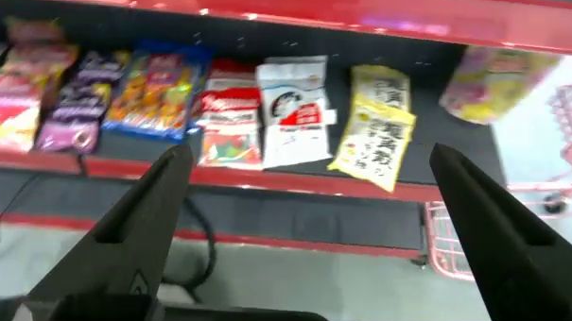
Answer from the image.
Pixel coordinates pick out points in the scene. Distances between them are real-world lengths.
distance from pixel (x=8, y=275) to pixel (x=459, y=318)? No need to be exact. Tell me briefly.
=> Just about 142 cm.
What depth does the camera see pixel (x=322, y=186) at? No need to be exact. Tell me briefly.
=> That's 63 cm.
distance from camera to pixel (x=216, y=157)? No need to be exact. Tell me briefly.
=> Approximately 61 cm.
What distance is there between pixel (x=322, y=186) and pixel (x=412, y=109)? No need to be exact. Tell me briefly.
=> Roughly 28 cm.
What's the camera-distance offset of pixel (x=459, y=318) beyond pixel (x=412, y=109)? No need to be exact. Tell me briefly.
=> Around 28 cm deeper.
how far away is pixel (x=8, y=275) from the camera in this shot
No need to be exact. Tell me briefly.
=> Roughly 95 cm from the viewpoint.
